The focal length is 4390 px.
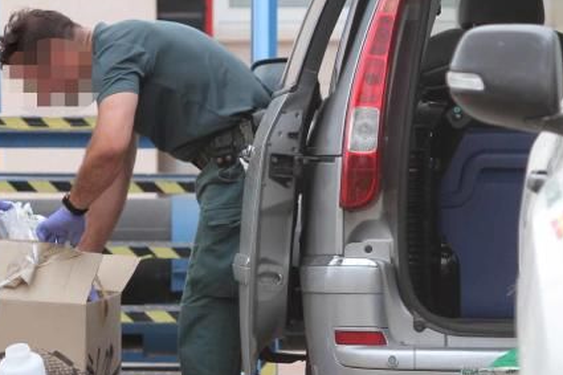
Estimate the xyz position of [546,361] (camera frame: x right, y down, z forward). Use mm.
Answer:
(452, 296, 7498)

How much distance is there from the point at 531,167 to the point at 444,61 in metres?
4.73

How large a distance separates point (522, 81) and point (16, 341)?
6259mm

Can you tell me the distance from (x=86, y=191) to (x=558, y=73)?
6260 mm

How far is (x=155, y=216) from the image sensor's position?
1970 cm

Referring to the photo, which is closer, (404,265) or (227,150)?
(404,265)

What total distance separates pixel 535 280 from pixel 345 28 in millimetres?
5294

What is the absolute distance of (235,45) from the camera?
114ft

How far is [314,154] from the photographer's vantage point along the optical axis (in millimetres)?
12800

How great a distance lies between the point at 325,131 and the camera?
12.8 meters

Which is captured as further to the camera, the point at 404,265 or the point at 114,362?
the point at 114,362

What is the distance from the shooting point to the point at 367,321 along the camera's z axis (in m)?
12.2

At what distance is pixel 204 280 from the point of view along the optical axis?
14842mm

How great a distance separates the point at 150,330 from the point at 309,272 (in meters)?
6.79

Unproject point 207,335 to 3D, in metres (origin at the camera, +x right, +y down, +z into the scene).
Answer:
(-0.25, 0.50, 14.87)

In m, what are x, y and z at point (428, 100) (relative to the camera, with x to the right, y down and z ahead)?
(0.46, -0.27, 13.66)

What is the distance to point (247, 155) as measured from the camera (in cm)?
1492

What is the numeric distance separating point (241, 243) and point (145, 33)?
1.53 metres

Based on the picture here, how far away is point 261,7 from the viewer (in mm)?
21046

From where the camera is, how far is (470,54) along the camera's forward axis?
882 centimetres
